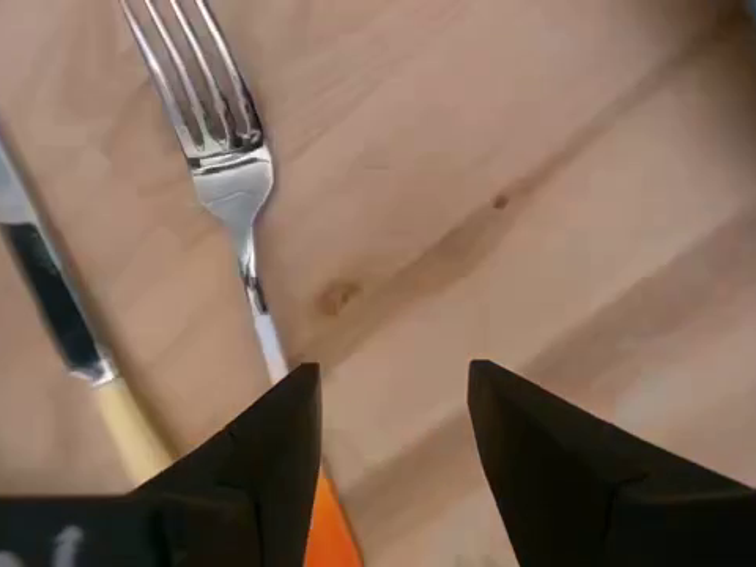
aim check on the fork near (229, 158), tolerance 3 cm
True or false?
False
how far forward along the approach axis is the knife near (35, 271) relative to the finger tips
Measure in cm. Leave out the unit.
7.3
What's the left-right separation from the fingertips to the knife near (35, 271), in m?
left 0.119
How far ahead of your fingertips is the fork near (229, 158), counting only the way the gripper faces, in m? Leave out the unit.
0.073
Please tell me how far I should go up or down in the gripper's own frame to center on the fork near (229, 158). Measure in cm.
up 3.9
